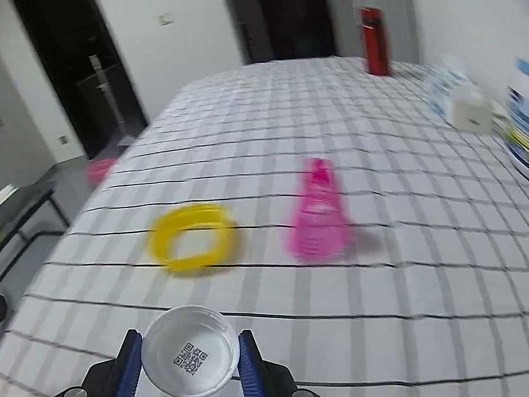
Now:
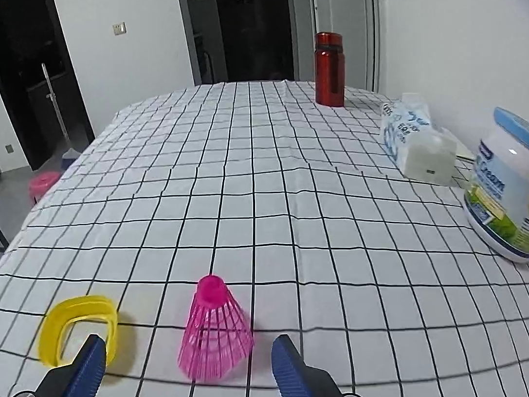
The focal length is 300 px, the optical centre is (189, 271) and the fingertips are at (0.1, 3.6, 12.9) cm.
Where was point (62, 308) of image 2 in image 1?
[170, 219]
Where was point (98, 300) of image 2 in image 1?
[205, 209]
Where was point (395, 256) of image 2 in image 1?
[455, 180]
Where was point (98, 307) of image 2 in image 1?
[205, 215]
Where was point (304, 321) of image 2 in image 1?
[390, 220]
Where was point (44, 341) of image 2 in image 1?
[155, 249]
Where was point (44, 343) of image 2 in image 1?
[155, 250]
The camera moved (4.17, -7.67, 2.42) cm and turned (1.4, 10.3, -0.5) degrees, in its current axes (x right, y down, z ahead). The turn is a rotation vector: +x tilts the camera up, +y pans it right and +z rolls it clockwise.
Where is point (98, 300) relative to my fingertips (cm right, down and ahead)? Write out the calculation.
In image 1: (205, 209)
Lens distortion: small
Corrected for the turn = (205, 209) rotated by (-1.4, -10.3, 0.5) degrees = (151, 216)
Disparity in y = 216 - 300 = -84 px
Pixels from centre = 216 - 271 = -55 px
Depth = (focal length * move down - pixels from centre * move ahead) / disparity = (300 * (-7.67) - (-55) * 2.42) / (-84) = (-2301 - (-133.1)) / (-84) = -2167.9 / (-84) = 25.8 cm
Right of the camera: about -8.1 cm
Down from the camera: about 2.6 cm
Offset = (right, down, depth) - fingertips = (-8.1, 2.6, 25.8) - (0.1, 3.6, 12.9) = (-8.2, -1.0, 12.9) cm
Between the fingers? no
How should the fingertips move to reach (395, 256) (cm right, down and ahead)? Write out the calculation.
In image 1: (455, 180)
Lens distortion: too large to triangulate
Depth by eye: about 24.5 cm
Right of the camera: about 20.4 cm
Down from the camera: about -1.5 cm
Offset = (right, down, depth) - fingertips = (20.4, -1.5, 24.5) - (0.1, 3.6, 12.9) = (20.3, -5.1, 11.6) cm
Between the fingers? no
